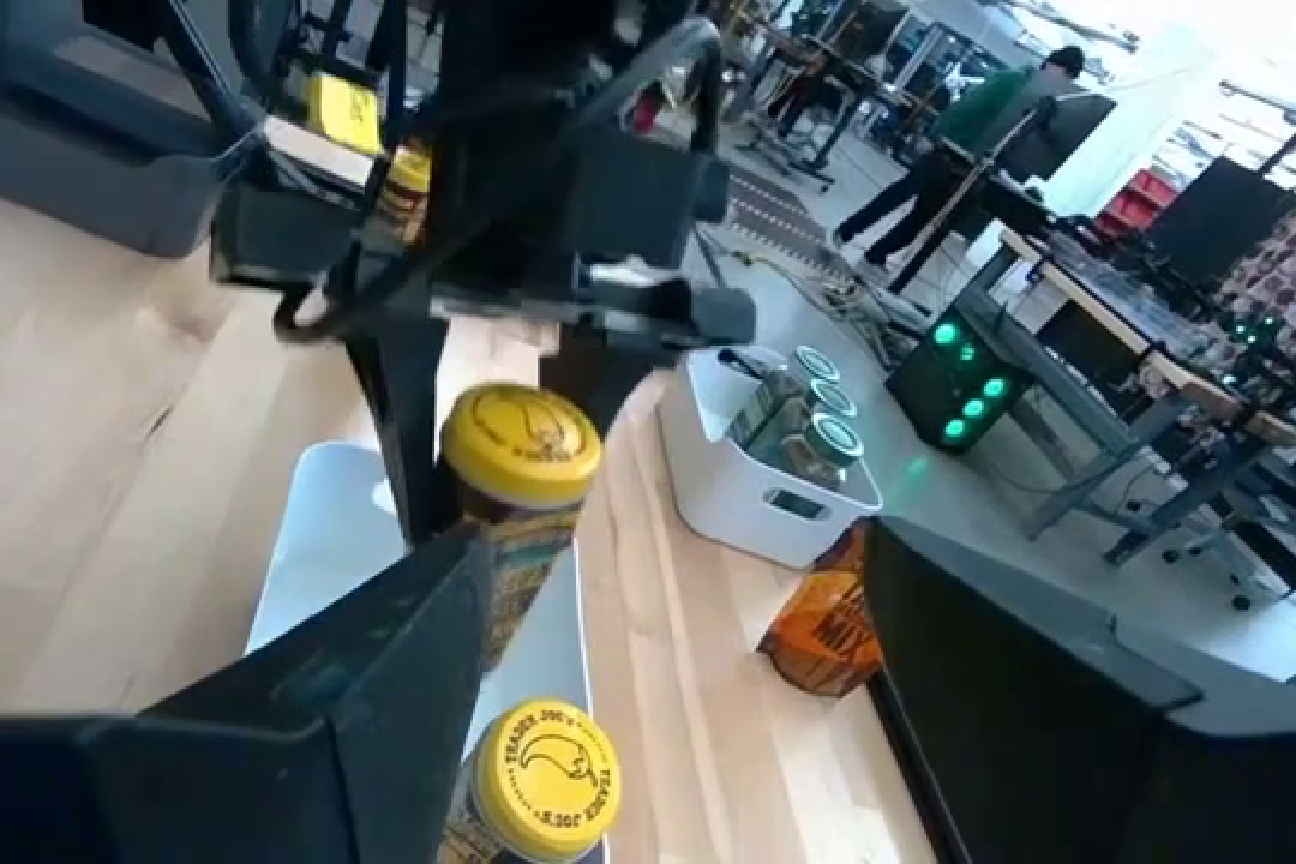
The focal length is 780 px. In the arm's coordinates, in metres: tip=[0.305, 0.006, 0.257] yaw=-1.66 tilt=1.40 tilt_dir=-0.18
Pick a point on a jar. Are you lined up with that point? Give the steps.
Jar: pixel (517, 433)
Where the gripper would land if it went straight down: below the image
Gap right in the image: about -0.006 m
Gap up in the image: about 0.118 m
Image right, in the arm's axes = (cos(yaw), sin(yaw)) = (cos(-1.66), sin(-1.66)) = (-0.089, -0.996)
Image up, in the arm's axes = (-sin(yaw), cos(yaw)) = (0.996, -0.089)
Move = gap right * image right + gap up * image up = -0.006 * (-0.089, -0.996) + 0.118 * (0.996, -0.089) = (0.118, -0.005) m
Goal = tip + move = (0.305, 0.006) + (0.118, -0.005) = (0.423, 0.001) m
Distance to move = sqrt(0.118^2 + (-0.005)^2) = 0.118 m
Lined up (within 0.02 m)? 0.118 >= 0.02, so no
